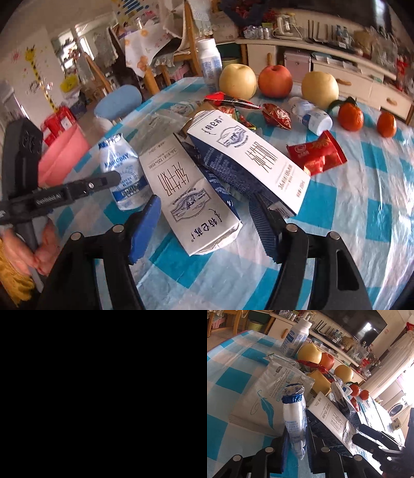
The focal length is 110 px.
* **point column 373, row 424-point column 280, row 440 closer to camera:** Point column 280, row 440
* **point column 246, row 332 depth:** 30.0 cm
* **Euclidean point column 373, row 424–point column 246, row 332:** 64.3 cm
* **less depth (point column 252, row 399 vs point column 303, row 339):** Point column 252, row 399
* **lens-to-point column 257, row 416 distance:** 14.0 cm
* **camera range to point column 254, row 339:** 30.1 cm
